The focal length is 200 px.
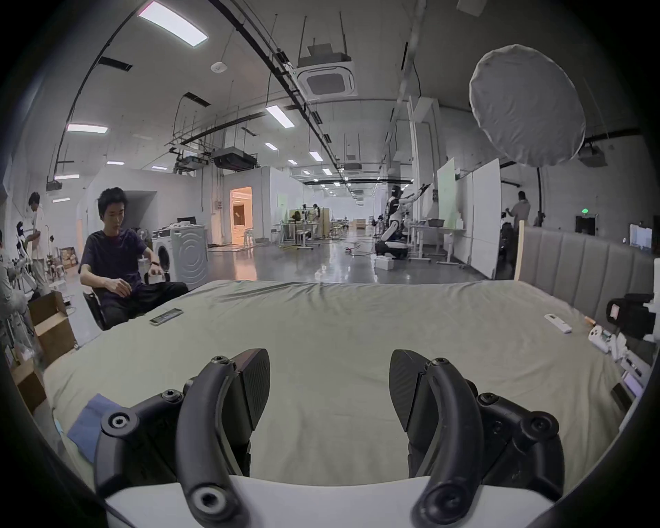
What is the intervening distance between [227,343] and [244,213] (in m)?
7.482

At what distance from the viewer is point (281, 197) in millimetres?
7145

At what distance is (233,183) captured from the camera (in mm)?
6631

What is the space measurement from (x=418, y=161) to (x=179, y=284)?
20.923ft

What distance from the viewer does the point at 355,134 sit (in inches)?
251.96

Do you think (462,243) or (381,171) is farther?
(381,171)

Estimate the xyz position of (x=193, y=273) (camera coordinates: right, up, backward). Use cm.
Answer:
(-176.8, -11.0, -213.0)

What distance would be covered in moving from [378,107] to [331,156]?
270.8cm

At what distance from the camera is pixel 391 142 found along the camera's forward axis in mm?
6235

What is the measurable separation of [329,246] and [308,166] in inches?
153.95

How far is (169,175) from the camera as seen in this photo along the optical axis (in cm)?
489.8

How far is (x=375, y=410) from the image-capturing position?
0.282 metres

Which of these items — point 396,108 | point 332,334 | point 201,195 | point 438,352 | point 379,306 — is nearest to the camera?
point 438,352

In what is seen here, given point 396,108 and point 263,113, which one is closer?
point 263,113

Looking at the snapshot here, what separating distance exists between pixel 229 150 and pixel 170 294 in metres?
6.487

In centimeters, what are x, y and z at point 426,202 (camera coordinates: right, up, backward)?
(284.4, 183.9, -515.4)

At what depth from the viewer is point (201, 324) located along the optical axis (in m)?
0.572

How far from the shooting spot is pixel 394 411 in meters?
0.275

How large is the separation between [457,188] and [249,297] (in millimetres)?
4446

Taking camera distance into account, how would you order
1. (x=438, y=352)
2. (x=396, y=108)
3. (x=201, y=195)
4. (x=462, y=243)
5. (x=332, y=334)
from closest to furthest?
(x=438, y=352) → (x=332, y=334) → (x=462, y=243) → (x=396, y=108) → (x=201, y=195)

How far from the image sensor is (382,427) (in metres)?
0.243

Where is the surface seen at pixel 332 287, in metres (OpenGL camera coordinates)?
(0.013, -0.110, -0.961)

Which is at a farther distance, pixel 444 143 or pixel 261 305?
pixel 444 143
